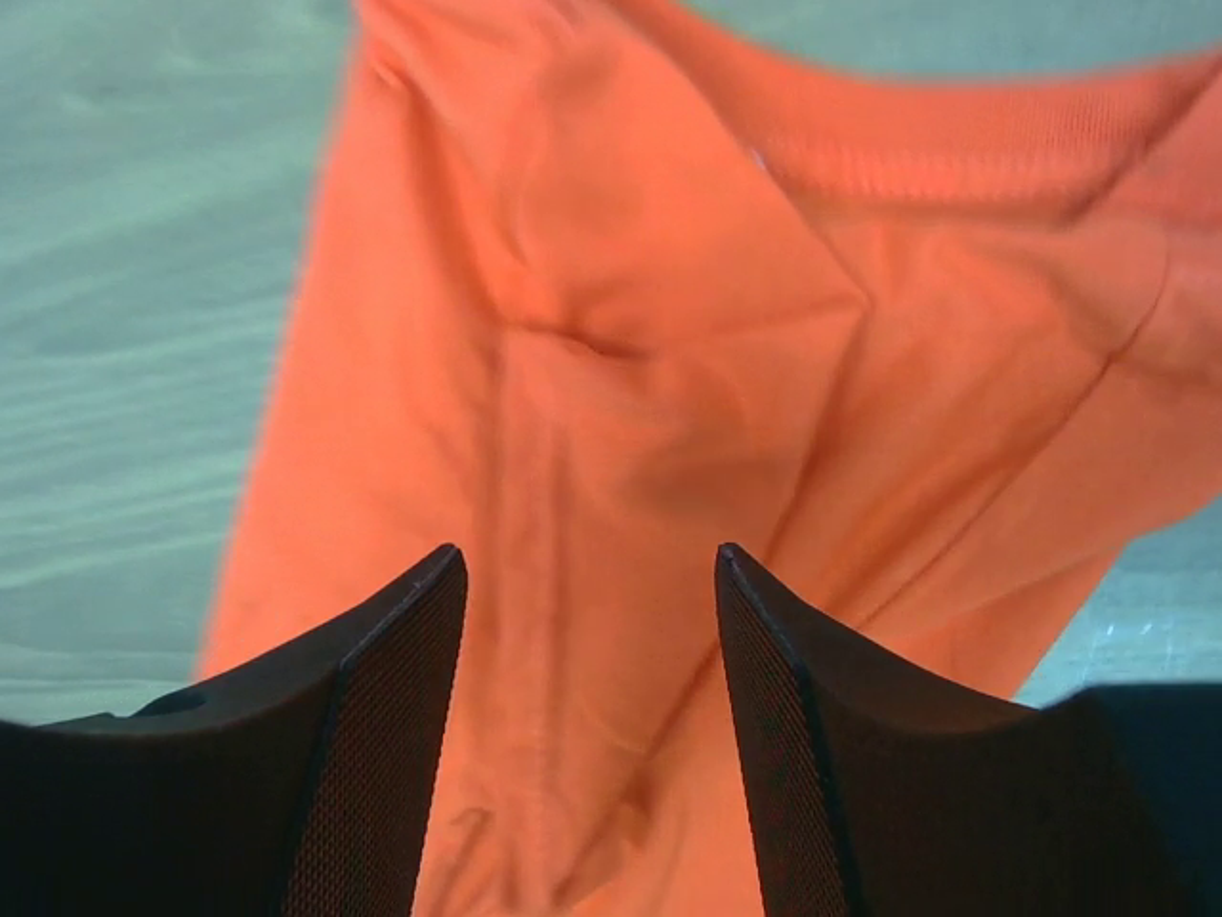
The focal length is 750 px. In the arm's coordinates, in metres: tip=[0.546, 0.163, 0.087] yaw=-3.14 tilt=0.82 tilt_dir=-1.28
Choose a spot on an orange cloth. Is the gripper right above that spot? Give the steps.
Orange cloth: at (659, 291)
Spot straight below the gripper: (663, 511)
Offset right in the picture ≈ 0.000 m
Offset up in the picture ≈ 0.060 m
Picture right, in the arm's axes = (cos(yaw), sin(yaw)) = (cos(-3.14), sin(-3.14)) = (-1.000, -0.002)
Picture up, in the arm's axes = (-sin(yaw), cos(yaw)) = (0.002, -1.000)
Move = offset right × picture right + offset up × picture up = 0.000 × (-1.000, -0.002) + 0.060 × (0.002, -1.000) = (0.000, -0.060) m
New position = tip + move = (0.546, 0.163) + (0.000, -0.060) = (0.546, 0.103) m
Length of the move = √(0.000² + (-0.060)²) = 0.060 m
Lined up (within 0.02 m)? 0.060 ≥ 0.02, so no
